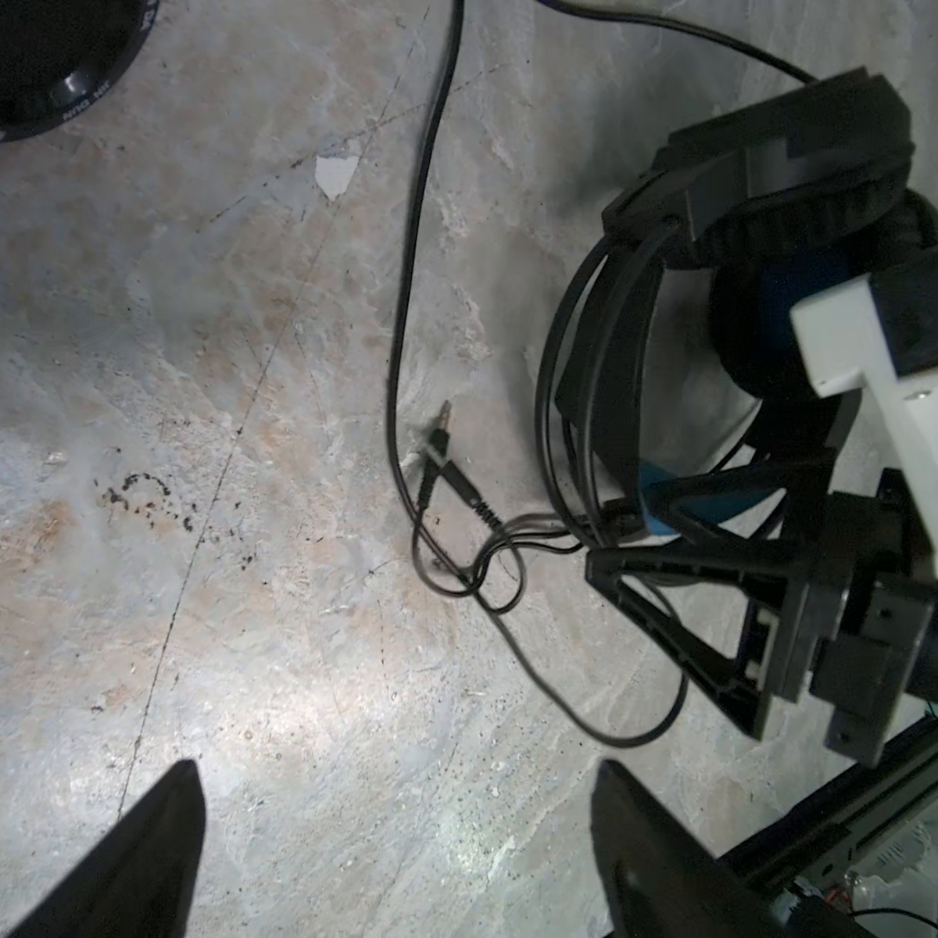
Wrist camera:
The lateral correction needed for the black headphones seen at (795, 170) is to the right.
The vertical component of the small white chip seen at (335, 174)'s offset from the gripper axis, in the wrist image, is 9.6cm up.
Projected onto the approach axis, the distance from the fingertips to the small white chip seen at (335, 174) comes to 17.8cm.
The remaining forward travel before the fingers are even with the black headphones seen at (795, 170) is 16.3cm.
